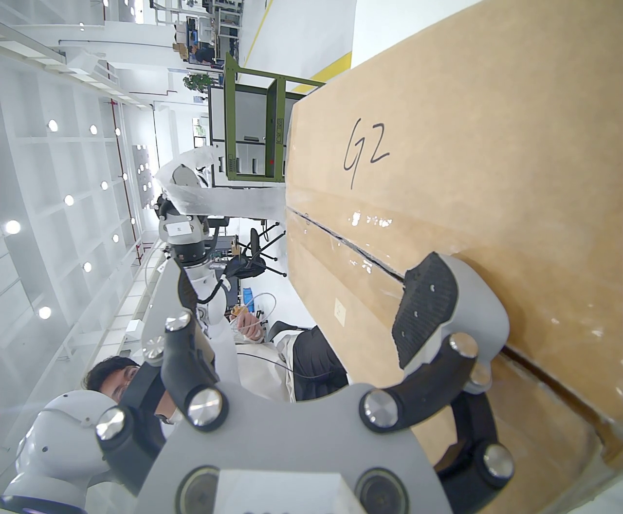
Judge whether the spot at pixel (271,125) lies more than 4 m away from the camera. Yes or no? No
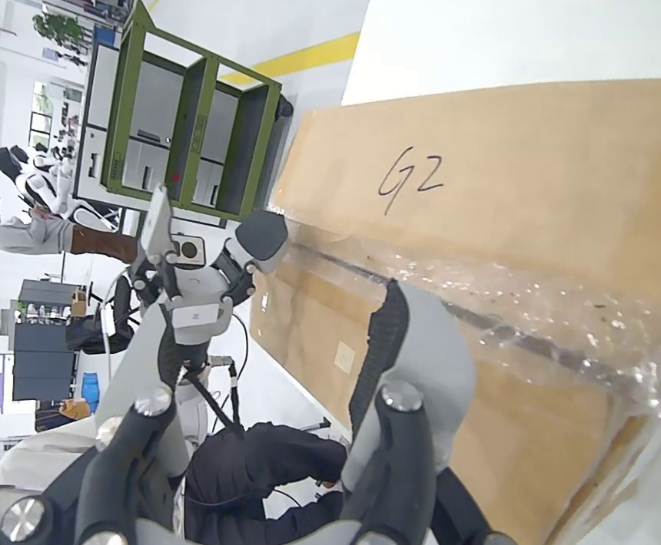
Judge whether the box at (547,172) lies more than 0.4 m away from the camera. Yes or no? No
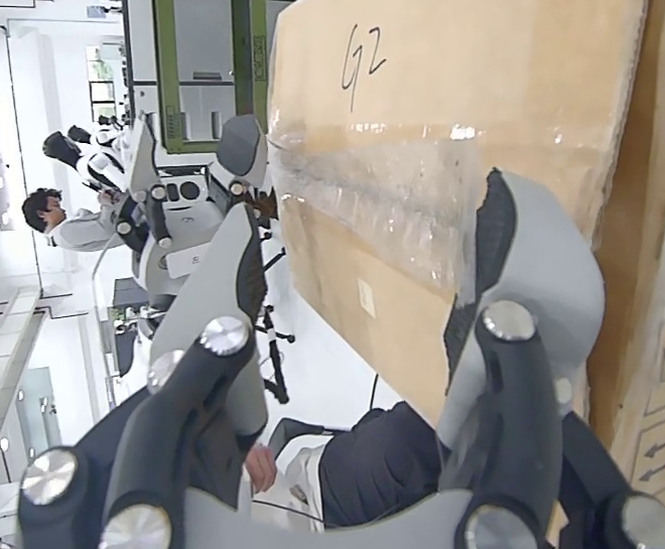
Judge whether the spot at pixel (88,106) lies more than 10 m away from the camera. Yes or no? No
